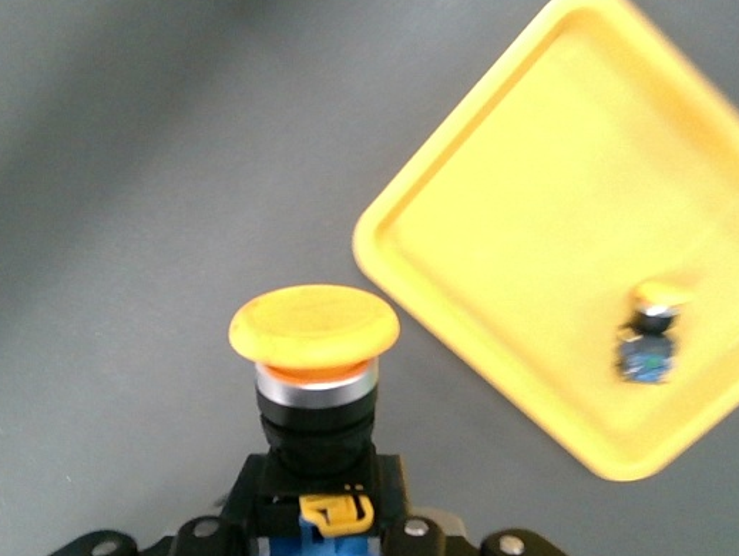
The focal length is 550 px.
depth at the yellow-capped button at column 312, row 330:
12.4 centimeters
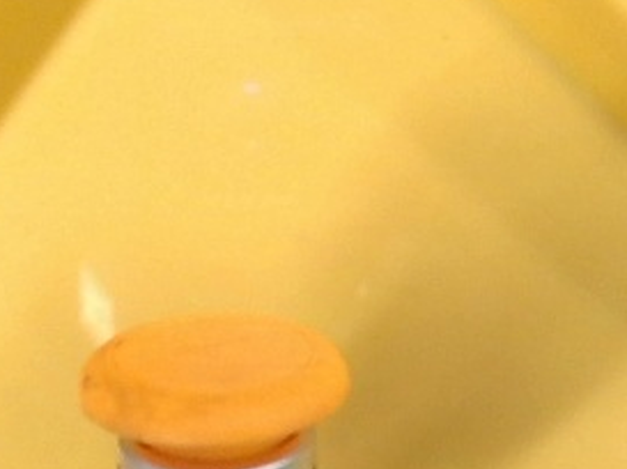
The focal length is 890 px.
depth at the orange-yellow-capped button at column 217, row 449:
11.6 centimeters
